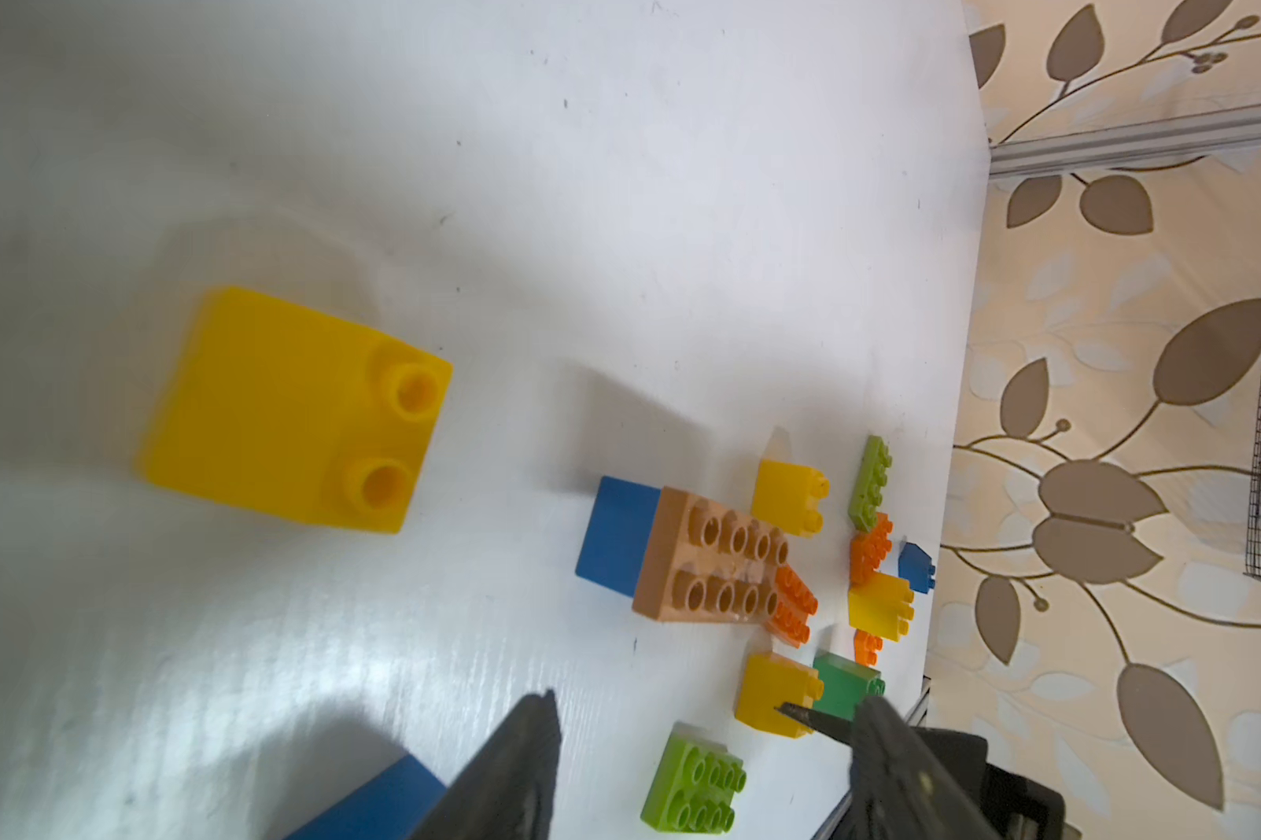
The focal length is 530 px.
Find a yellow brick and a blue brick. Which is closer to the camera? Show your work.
Yellow brick: at (301, 407), depth ≈ 8.5 cm
Blue brick: at (610, 561), depth ≈ 16.9 cm
Depths: 8.5 < 16.9
Answer: yellow brick
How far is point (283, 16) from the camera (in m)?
0.096
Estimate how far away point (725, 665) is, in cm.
26.0
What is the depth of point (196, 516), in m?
0.094
